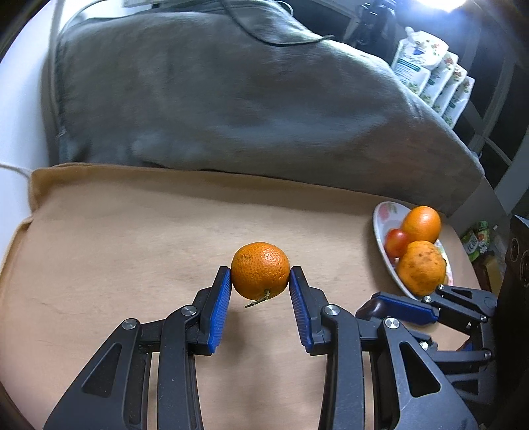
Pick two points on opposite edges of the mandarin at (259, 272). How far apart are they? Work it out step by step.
Physical size ≈ 3.4 cm
Opposite edges: (249, 244), (270, 298)
Size in the image = √((270 − 249)² + (298 − 244)²) = 58 px
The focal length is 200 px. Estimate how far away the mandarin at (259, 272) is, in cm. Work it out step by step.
Depth = focal length × physical size ÷ size in the image = 200 × 3.4 ÷ 58 = 11.7 cm
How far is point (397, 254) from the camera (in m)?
0.194
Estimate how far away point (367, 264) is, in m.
0.210
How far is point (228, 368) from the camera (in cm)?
11.7
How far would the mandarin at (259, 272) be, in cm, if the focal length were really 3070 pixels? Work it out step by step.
Depth = focal length × physical size ÷ size in the image = 3070 × 3.4 ÷ 58 = 180.0 cm
